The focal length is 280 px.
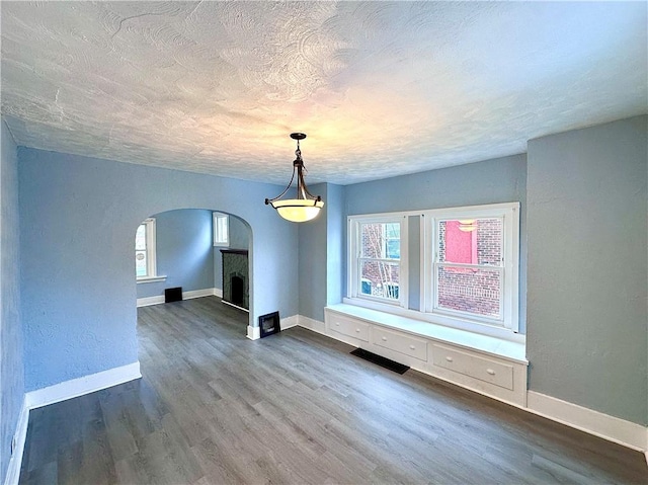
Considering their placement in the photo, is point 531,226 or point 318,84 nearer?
point 318,84

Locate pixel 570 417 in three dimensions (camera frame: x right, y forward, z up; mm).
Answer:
(2128, 2381, -1512)

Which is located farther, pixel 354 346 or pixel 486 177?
pixel 354 346

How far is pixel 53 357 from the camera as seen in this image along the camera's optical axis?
2.79 meters

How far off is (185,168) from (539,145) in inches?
150

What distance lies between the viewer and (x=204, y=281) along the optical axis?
7.53m

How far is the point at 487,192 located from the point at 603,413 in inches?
88.2

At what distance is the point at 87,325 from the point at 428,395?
3.70 metres

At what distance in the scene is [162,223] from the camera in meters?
6.88

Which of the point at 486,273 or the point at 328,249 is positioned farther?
the point at 328,249

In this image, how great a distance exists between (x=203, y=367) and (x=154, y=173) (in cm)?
249

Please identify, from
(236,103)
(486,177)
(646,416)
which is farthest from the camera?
(486,177)

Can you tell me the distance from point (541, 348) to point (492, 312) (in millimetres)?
758

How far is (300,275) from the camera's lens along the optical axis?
198 inches

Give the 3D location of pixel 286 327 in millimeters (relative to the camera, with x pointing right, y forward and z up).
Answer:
(-668, 4855, -1497)

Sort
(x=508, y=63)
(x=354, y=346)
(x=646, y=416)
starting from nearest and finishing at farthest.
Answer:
1. (x=508, y=63)
2. (x=646, y=416)
3. (x=354, y=346)

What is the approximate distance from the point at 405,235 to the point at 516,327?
1.70m

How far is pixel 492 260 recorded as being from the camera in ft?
10.7

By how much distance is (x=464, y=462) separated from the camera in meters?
2.02

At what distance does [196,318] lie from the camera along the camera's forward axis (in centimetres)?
551

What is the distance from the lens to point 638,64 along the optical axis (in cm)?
139

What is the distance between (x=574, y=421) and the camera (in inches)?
93.0

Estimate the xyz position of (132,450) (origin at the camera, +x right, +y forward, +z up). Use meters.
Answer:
(-1.50, 2.15, -1.62)
